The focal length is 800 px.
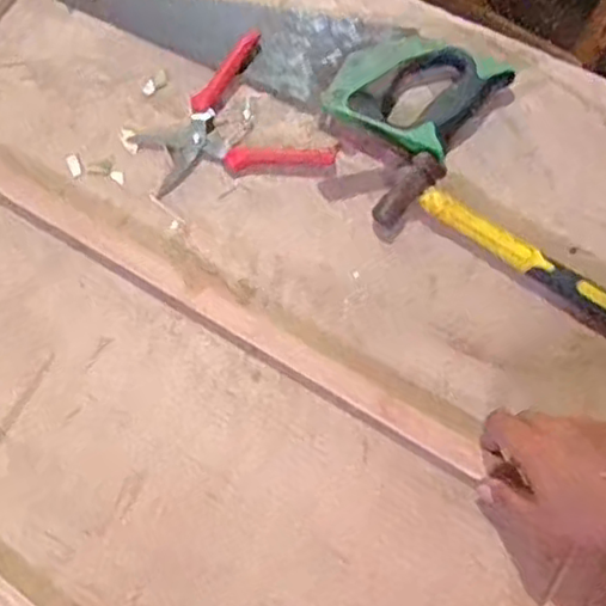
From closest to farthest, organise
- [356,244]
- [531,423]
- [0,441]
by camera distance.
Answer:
[531,423]
[0,441]
[356,244]

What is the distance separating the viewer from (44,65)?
0.76 metres

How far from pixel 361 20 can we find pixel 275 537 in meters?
0.49

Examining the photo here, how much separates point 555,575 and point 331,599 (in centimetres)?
16.8

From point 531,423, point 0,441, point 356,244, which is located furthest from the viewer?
point 356,244

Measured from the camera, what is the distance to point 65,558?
0.61 m

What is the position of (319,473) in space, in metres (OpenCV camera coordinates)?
(0.013, 0.137, 0.641)

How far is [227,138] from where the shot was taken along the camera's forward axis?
0.74 m

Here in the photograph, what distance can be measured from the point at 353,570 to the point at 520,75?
473 mm

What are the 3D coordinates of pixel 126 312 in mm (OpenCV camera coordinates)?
(-153, 8, 685)

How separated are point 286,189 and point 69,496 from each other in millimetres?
325

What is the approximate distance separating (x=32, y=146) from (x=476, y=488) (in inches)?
19.41

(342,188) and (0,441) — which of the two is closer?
(0,441)

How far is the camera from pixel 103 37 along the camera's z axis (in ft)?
2.57

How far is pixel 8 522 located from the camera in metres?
0.62

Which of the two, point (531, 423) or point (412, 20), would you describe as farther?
point (412, 20)

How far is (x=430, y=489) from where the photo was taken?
0.63 meters

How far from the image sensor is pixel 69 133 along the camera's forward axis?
0.74 metres

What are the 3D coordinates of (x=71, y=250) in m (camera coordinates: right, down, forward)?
(-0.206, -0.047, 0.706)

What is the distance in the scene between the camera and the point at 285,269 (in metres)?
0.70

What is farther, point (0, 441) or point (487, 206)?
point (487, 206)

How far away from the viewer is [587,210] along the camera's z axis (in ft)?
2.35

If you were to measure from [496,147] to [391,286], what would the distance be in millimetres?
171
